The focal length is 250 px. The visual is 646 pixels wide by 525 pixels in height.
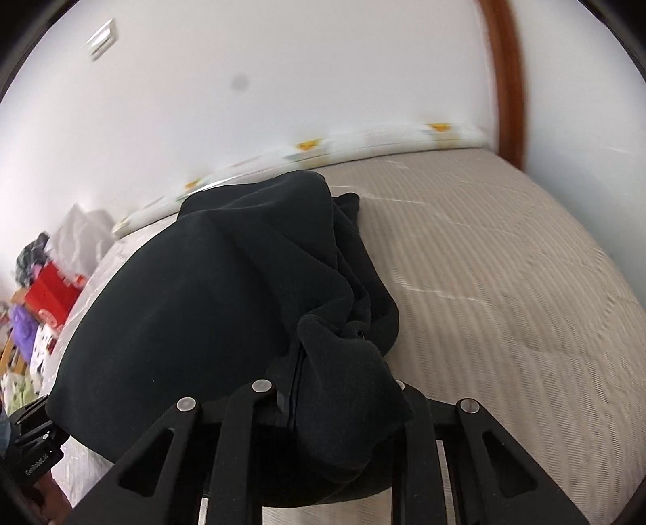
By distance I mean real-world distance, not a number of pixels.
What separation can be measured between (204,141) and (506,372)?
54.0cm

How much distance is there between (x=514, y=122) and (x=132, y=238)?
0.839 meters

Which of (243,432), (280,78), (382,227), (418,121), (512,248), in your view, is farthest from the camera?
(418,121)

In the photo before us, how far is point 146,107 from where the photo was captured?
32.0cm

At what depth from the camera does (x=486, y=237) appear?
0.661ft

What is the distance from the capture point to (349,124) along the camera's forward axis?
38.4 centimetres

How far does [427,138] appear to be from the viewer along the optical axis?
0.352 metres

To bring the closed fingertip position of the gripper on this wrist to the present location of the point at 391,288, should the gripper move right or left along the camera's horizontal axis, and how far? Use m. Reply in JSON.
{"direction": "right", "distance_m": 0.047}

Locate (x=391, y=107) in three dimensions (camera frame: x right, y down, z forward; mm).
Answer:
(113, -291, 361)

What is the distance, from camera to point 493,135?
373 mm

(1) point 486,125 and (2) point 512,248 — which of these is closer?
(2) point 512,248

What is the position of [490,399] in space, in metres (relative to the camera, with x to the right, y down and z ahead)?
(0.094, 0.073, 0.108)

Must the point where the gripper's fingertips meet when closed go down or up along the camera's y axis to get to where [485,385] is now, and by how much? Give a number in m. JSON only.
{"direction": "down", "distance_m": 0.030}

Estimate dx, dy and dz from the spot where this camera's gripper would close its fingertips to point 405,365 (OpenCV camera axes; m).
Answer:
(0.046, 0.020, 0.012)

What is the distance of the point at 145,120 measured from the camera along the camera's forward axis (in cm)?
33.9

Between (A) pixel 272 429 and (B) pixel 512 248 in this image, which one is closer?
(A) pixel 272 429

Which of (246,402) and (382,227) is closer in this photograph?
(246,402)

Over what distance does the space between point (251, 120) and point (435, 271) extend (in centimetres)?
39.7

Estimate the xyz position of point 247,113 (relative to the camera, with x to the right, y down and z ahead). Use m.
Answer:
(-0.143, -0.284, 0.364)

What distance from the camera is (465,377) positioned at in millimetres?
123

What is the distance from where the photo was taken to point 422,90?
0.336 metres

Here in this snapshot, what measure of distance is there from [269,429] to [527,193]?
0.363m

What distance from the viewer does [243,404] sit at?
69mm

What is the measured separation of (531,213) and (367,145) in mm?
271

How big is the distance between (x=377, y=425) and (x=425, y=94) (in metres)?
0.486

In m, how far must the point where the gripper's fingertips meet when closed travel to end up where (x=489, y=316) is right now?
0.113

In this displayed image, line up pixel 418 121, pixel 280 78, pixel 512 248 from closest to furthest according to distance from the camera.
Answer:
pixel 512 248 → pixel 280 78 → pixel 418 121
